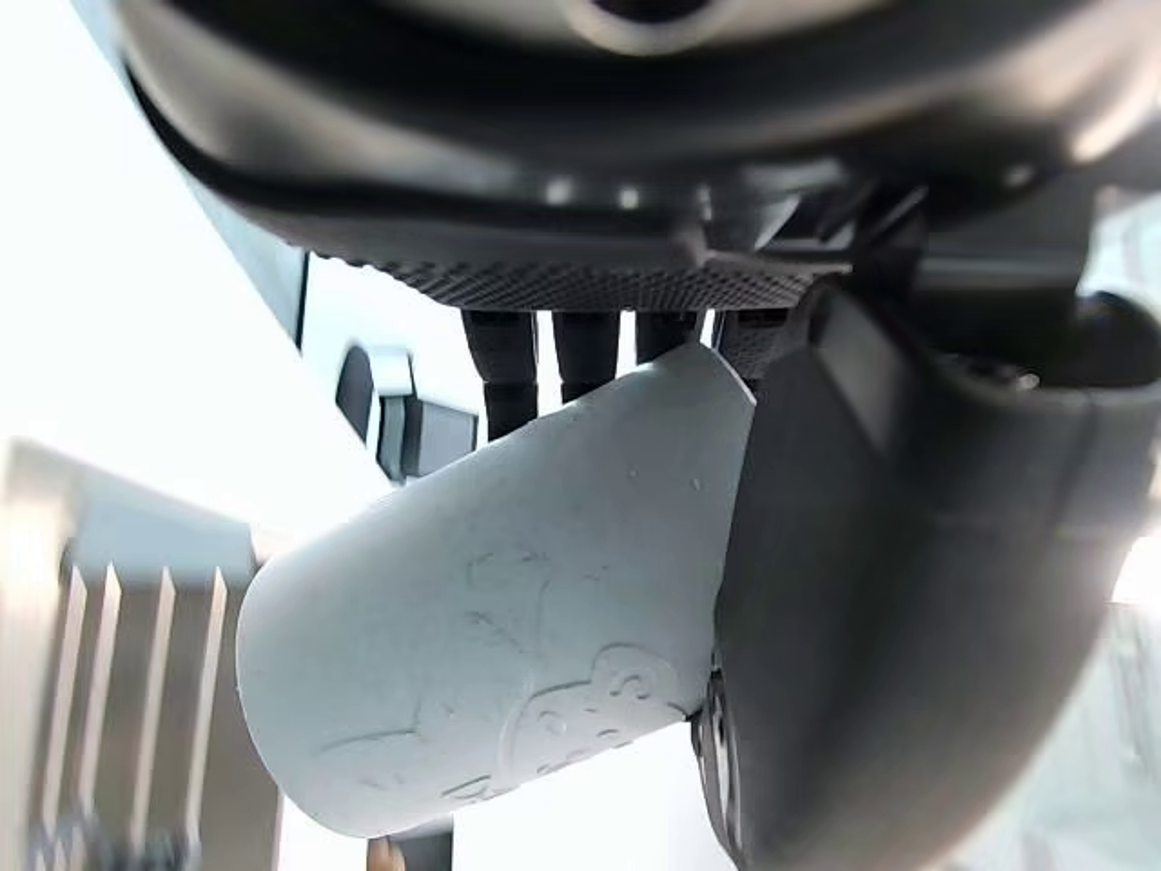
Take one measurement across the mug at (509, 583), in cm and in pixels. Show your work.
Actual size ≈ 5.4 cm
Endpoints: (449, 465), (596, 754)
Size in the image = √((596 − 449)² + (754 − 465)²) = 324 px
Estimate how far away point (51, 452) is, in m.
0.212
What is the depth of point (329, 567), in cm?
9.1
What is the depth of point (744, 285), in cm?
6.8
